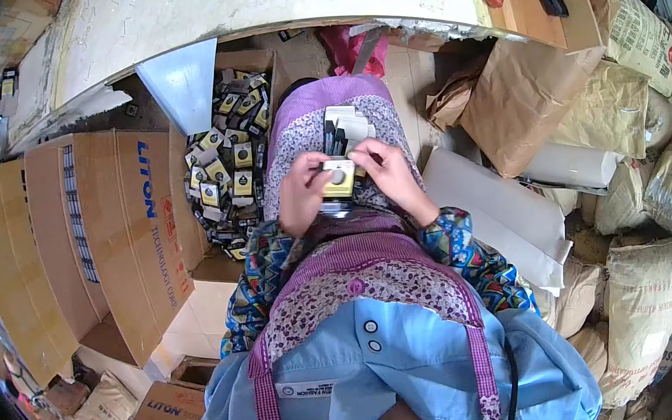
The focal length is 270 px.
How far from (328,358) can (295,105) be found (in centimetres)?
42.4

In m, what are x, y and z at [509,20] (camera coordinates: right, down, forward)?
(0.265, -0.296, 0.267)

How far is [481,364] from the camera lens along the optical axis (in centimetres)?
15.3

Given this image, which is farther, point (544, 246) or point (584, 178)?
point (584, 178)

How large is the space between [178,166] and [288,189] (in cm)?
44.5

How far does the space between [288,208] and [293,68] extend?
2.466ft

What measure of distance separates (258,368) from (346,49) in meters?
0.88

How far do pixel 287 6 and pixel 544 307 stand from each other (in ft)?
3.00

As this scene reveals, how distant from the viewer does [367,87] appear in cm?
47.4

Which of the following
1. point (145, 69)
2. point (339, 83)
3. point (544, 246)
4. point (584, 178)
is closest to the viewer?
point (145, 69)

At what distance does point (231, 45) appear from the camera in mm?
796

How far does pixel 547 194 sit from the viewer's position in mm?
921

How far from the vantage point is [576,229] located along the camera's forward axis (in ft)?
2.97

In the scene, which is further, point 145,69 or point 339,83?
point 339,83

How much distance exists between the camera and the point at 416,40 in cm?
84.4

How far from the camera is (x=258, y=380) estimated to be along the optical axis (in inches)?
7.31

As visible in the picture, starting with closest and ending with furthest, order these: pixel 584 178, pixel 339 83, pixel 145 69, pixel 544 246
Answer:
pixel 145 69 < pixel 339 83 < pixel 544 246 < pixel 584 178

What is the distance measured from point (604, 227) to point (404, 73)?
3.644 ft

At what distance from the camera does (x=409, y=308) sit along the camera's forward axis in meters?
0.21

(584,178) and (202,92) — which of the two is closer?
(202,92)

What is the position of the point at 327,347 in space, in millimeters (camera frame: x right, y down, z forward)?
(-9, 110, 193)

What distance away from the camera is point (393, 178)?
367mm

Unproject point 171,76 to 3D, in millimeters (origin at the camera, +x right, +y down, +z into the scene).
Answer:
(-251, -192, 302)
